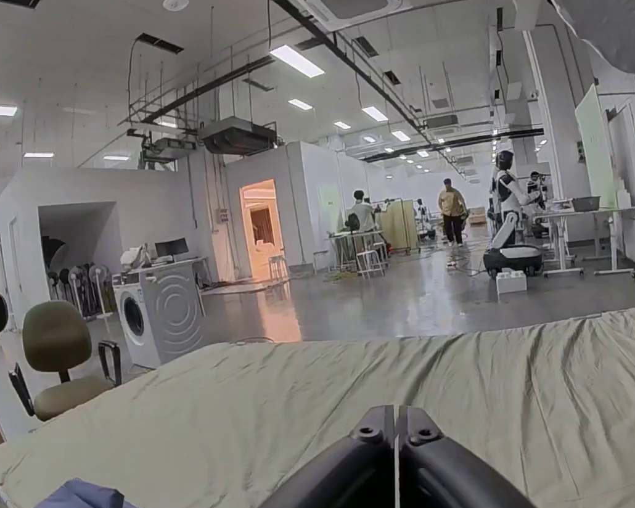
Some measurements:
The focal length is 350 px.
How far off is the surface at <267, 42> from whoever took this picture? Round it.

~599 cm

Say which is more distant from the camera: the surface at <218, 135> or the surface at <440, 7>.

the surface at <218, 135>

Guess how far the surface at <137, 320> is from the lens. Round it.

~275 cm

